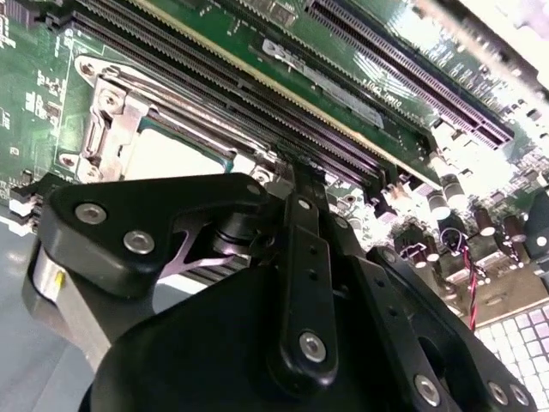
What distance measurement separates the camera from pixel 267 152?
5.87 inches

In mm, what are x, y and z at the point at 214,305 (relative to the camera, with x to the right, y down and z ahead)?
(-12, 21, 70)

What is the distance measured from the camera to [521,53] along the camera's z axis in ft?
0.156

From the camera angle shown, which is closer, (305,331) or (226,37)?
(305,331)

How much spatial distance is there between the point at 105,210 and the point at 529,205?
0.176 metres

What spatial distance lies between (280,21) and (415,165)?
2.56 inches

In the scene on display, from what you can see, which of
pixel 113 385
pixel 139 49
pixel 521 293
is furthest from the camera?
pixel 521 293

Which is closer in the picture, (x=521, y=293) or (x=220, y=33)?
(x=220, y=33)

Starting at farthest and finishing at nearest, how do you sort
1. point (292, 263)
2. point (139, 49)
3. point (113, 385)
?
point (139, 49) > point (292, 263) > point (113, 385)

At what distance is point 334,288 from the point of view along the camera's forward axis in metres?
0.099

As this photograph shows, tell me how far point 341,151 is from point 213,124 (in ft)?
0.178

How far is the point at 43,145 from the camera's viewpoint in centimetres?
16.2

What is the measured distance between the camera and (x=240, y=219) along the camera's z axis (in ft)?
0.357

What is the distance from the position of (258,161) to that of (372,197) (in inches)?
2.04

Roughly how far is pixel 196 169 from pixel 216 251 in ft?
0.183

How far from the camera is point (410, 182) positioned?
0.442 feet

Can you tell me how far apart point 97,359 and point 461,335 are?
0.288 ft

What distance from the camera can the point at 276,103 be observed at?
0.129m

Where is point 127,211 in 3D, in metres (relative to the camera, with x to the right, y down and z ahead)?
(-0.034, 0.002, 0.079)

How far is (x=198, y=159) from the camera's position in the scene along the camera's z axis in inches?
5.84

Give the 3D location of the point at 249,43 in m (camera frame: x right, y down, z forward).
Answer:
(-0.007, -0.046, 0.098)

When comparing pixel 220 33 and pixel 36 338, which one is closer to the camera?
pixel 220 33

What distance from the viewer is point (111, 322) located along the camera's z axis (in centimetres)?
6.6
